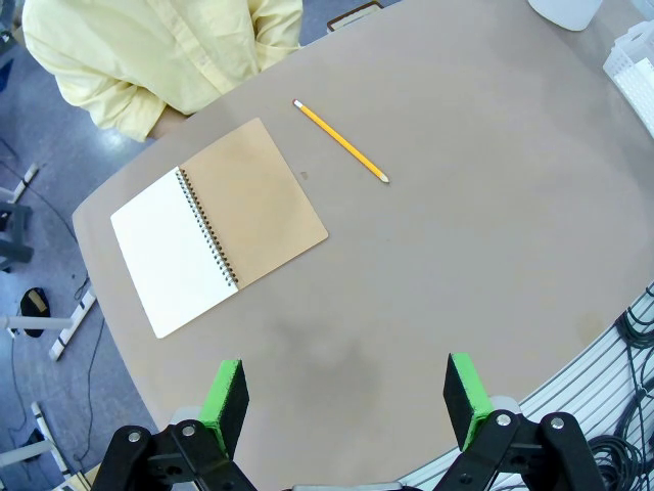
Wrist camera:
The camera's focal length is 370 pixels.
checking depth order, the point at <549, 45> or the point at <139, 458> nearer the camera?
the point at <139, 458>
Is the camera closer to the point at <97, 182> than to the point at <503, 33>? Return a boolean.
false
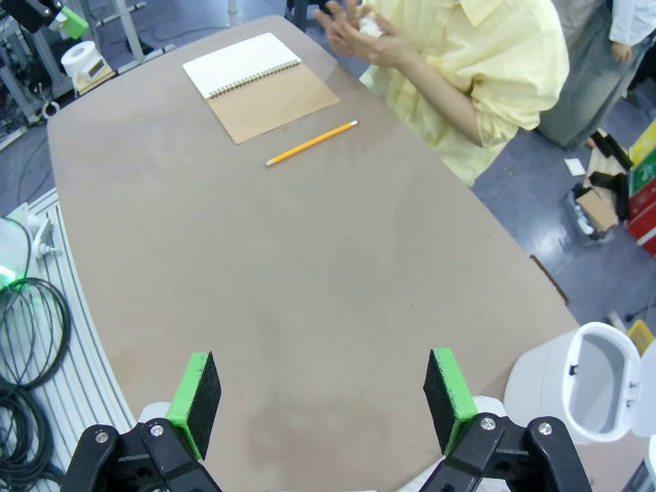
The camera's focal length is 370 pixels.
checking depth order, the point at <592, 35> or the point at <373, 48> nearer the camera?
the point at <373, 48>
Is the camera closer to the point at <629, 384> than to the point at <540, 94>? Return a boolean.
true
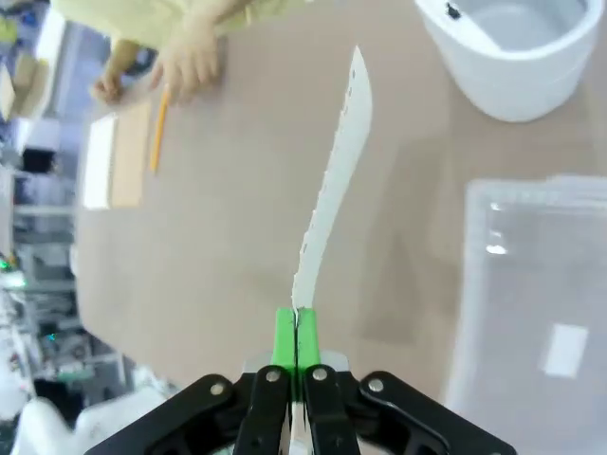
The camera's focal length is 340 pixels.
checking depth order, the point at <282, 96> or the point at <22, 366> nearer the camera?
the point at <282, 96>
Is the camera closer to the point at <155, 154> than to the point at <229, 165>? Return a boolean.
false
